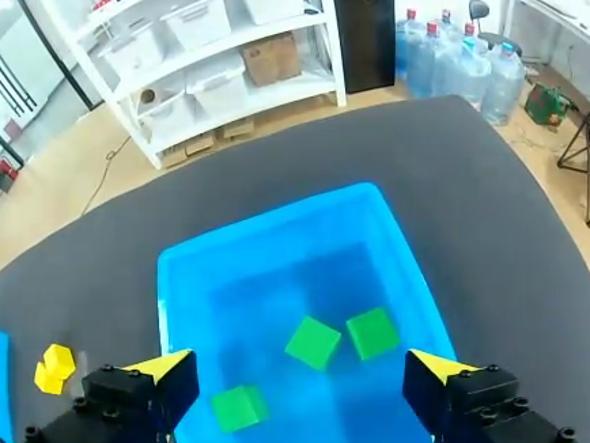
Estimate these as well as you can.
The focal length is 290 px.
Operator: check: width of the green cube near (316, 341) < 0.6 inches?
(A) Yes
(B) No
Robot: B
Operator: Depth reading at the green cube near (316, 341)?
(A) 7 inches
(B) 4 inches
Robot: A
